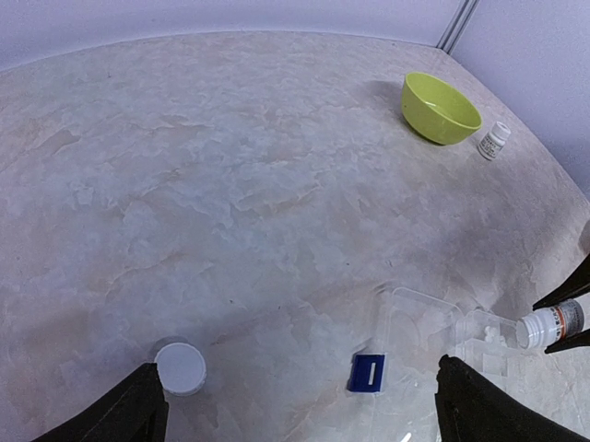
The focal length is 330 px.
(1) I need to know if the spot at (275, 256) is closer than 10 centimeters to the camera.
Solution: No.
